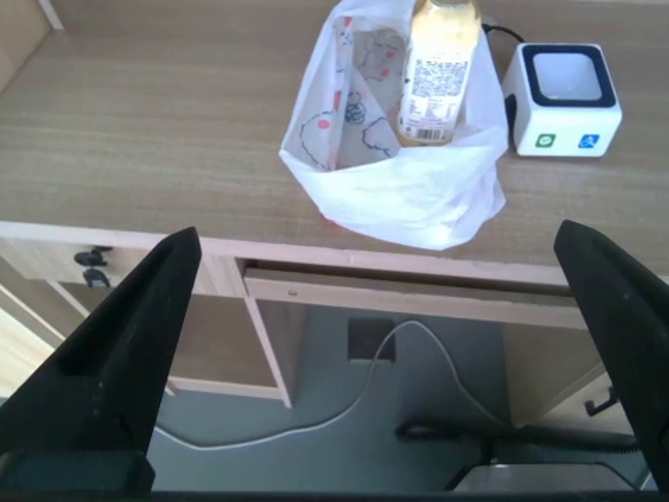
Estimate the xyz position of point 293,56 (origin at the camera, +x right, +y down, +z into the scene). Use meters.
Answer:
(-0.051, -0.244, 0.580)

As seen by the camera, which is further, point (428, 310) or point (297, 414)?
point (297, 414)

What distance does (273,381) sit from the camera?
3.030 ft

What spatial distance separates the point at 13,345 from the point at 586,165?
820 mm

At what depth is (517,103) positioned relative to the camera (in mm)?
473

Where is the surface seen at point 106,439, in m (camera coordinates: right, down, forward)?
(-0.040, 0.033, 0.079)

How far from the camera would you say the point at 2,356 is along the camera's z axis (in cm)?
75.3

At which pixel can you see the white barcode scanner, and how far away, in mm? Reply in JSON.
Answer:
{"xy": [562, 96], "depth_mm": 451}

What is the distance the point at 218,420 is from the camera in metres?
0.99

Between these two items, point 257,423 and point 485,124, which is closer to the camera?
point 485,124

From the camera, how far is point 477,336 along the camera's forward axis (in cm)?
109.1

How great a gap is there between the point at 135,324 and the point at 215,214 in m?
0.35

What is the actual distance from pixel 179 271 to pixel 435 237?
0.30 metres

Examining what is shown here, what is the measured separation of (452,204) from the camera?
0.38 metres

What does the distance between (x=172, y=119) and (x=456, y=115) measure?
0.31m

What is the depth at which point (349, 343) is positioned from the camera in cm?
108.5

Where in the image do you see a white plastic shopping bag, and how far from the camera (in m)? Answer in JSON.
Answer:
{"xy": [396, 195], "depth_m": 0.360}

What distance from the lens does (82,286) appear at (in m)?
0.64

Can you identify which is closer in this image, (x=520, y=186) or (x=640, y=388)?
(x=640, y=388)
